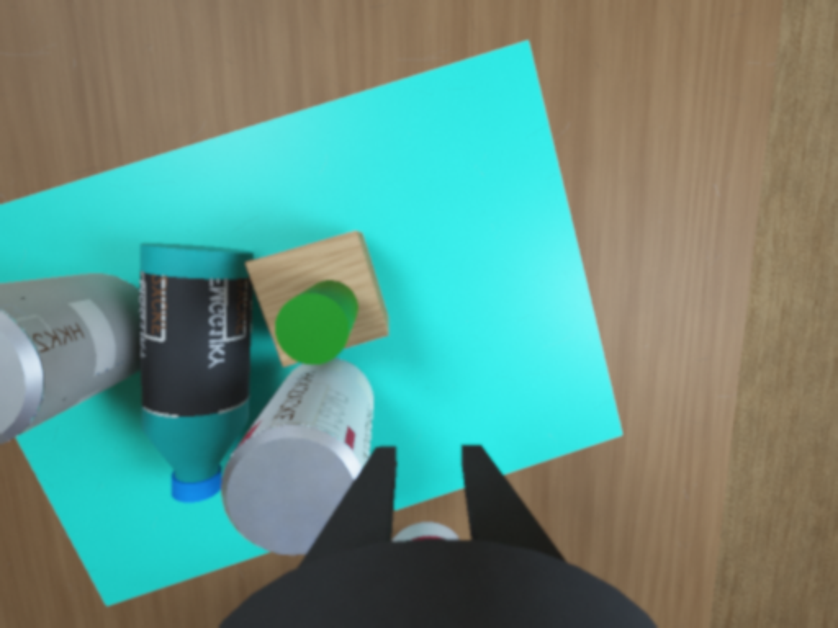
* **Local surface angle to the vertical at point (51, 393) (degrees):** 0 deg
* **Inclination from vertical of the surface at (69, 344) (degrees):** 0 deg
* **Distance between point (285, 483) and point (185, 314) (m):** 0.11 m
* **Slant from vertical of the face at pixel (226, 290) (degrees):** 40 deg
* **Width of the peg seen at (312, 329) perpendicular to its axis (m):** 0.03 m
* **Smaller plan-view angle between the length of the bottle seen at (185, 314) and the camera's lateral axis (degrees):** 84 deg
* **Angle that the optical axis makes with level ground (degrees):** 79 deg
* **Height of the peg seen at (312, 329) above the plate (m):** 0.06 m
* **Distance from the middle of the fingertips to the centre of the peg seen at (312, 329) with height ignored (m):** 0.05 m
